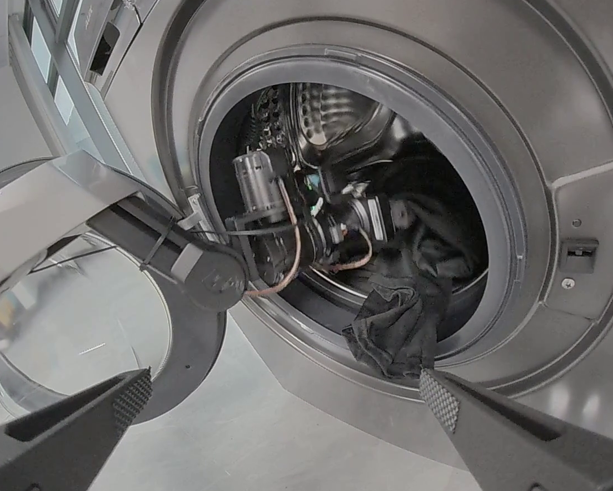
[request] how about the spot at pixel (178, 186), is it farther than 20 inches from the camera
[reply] no
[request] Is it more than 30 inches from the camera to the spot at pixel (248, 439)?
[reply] no
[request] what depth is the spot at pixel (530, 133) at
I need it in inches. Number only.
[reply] 4.6
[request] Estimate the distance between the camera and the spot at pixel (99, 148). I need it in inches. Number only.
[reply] 74.5
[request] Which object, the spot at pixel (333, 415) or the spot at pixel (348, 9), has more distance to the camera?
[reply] spot at pixel (333, 415)
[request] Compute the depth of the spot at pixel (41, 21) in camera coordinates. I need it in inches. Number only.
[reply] 51.8
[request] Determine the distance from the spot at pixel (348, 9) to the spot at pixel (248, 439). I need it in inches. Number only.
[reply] 29.3
